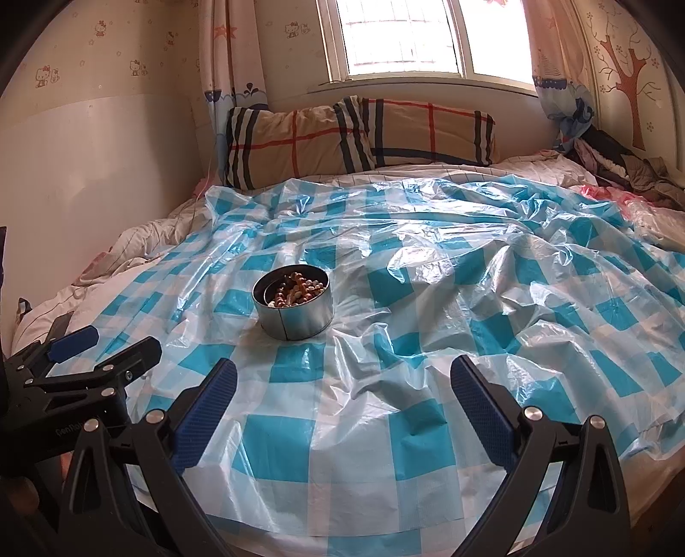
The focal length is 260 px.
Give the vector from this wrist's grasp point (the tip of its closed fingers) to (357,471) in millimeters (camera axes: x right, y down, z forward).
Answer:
(8, 84, 13)

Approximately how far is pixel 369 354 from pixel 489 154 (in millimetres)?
1113

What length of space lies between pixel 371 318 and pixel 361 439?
0.536 feet

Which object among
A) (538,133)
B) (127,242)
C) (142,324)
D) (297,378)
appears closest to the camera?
(297,378)

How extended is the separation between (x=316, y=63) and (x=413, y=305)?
1248 mm

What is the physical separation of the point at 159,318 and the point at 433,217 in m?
0.56

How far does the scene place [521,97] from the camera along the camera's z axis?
0.82 m

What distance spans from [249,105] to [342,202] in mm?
785

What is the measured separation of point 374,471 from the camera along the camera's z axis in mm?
141

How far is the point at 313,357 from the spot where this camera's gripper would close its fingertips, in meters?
0.15

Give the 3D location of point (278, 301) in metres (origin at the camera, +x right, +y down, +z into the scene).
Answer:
(-0.080, 0.017, 0.313)

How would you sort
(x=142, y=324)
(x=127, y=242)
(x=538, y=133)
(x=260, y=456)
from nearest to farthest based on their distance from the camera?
(x=260, y=456)
(x=142, y=324)
(x=127, y=242)
(x=538, y=133)

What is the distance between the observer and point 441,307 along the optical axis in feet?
0.93

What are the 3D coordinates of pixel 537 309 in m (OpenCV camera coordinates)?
(0.214, 0.024, 0.236)

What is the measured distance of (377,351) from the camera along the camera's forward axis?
254 millimetres

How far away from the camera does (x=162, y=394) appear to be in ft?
0.64

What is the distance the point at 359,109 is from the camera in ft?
3.05

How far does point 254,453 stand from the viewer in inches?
6.14

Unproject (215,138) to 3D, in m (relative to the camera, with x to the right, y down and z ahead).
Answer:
(-0.565, -0.658, 0.925)

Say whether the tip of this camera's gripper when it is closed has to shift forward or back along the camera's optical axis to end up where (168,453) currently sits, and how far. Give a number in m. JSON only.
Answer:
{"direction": "back", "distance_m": 0.074}

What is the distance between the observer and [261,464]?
14.8 cm

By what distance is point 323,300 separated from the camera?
0.998 ft

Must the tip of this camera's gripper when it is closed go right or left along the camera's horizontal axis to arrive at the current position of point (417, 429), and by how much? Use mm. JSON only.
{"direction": "right", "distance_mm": 51}

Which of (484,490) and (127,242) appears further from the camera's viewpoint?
(127,242)

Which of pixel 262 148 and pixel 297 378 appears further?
pixel 262 148

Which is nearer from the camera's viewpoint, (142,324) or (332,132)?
(142,324)

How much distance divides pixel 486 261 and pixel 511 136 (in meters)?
1.09
